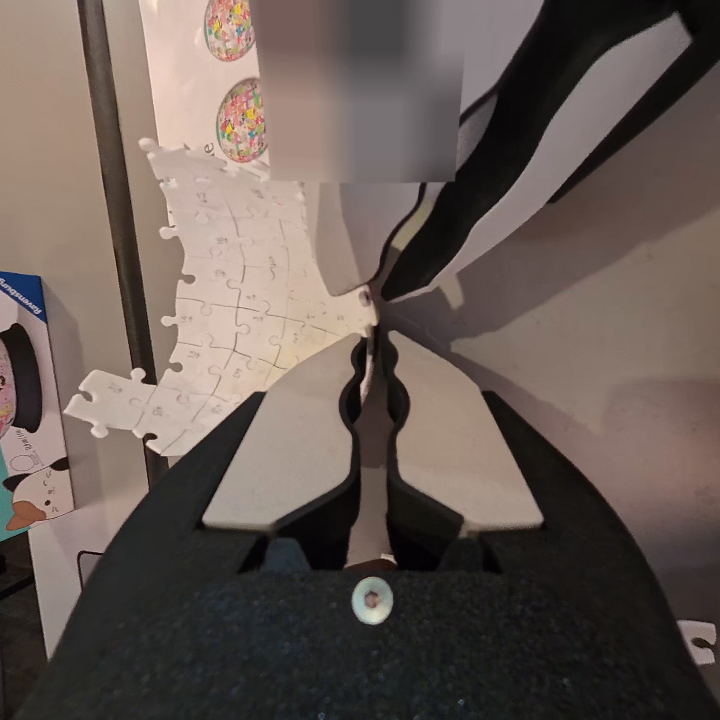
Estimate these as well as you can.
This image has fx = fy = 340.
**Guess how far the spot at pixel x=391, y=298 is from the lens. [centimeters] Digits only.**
12.2

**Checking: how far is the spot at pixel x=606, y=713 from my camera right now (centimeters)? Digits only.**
3.8

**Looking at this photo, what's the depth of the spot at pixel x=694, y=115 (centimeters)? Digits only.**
12.7

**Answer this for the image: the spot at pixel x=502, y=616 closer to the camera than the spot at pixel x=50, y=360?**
yes

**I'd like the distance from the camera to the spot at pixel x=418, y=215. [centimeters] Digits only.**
17.0

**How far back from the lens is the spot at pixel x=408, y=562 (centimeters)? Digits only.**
18.4

